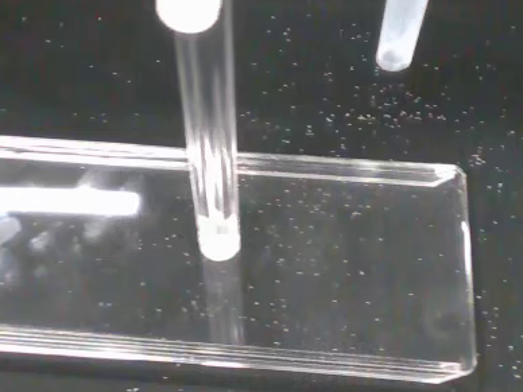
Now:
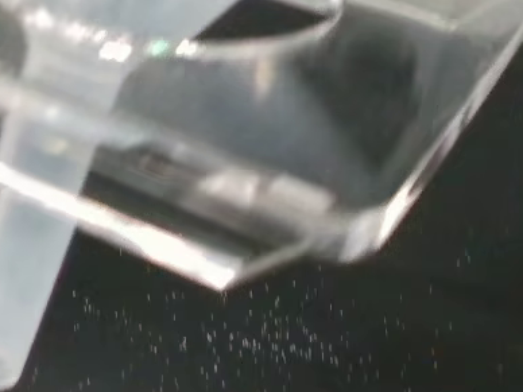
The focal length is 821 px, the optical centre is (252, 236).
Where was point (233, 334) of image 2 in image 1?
[348, 112]
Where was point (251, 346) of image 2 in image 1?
[367, 121]
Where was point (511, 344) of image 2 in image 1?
out of view
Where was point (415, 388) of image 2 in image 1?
[516, 128]
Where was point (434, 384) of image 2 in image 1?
out of view
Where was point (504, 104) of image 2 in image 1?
out of view
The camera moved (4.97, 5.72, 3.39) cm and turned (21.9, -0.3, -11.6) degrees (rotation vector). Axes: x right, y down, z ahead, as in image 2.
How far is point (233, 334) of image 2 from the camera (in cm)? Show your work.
Same point in image 1: (348, 112)
Lens distortion: small
With the camera's turn undone = (348, 112) rotated by (-21.9, 0.3, 11.6) degrees = (345, 451)
Disparity in y = 451 - 334 = 117 px
Pixels from centre = 451 - 236 = 215 px
Depth = (focal length * move down - pixels from centre * move ahead) / disparity = (821 * 5.72 - 215 * 3.39) / 117 = (4696.12 - 728.85) / 117 = 3967.27 / 117 = 33.9 cm
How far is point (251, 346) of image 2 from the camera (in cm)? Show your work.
Same point in image 1: (367, 121)
Lens distortion: small
With the camera's turn undone = (367, 121) rotated by (-21.9, 0.3, 11.6) degrees = (363, 465)
Disparity in y = 465 - 346 = 119 px
Pixels from centre = 465 - 236 = 229 px
Depth = (focal length * move down - pixels from centre * move ahead) / disparity = (821 * 5.72 - 229 * 3.39) / 119 = (4696.12 - 776.31) / 119 = 3919.81 / 119 = 32.9 cm
